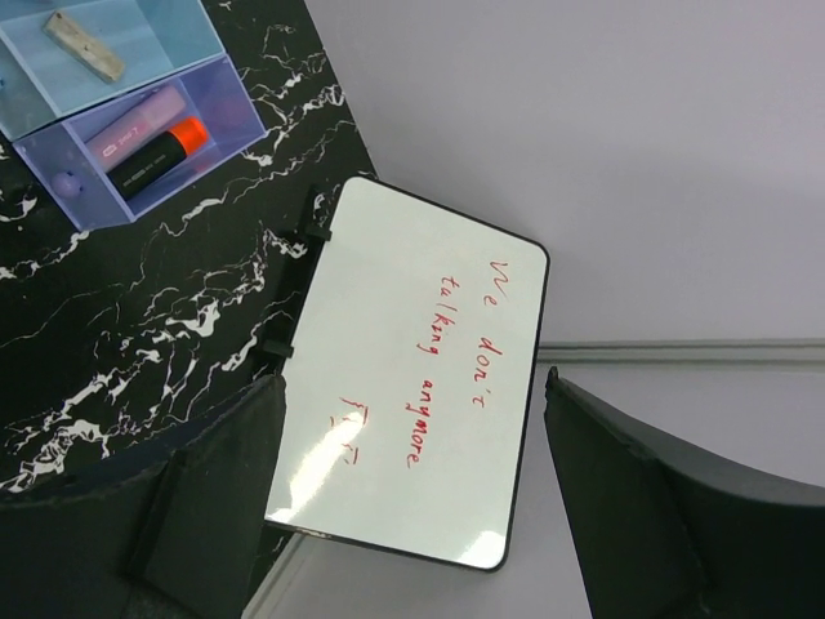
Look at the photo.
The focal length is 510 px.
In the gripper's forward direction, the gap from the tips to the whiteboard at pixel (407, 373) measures 24.4 cm.
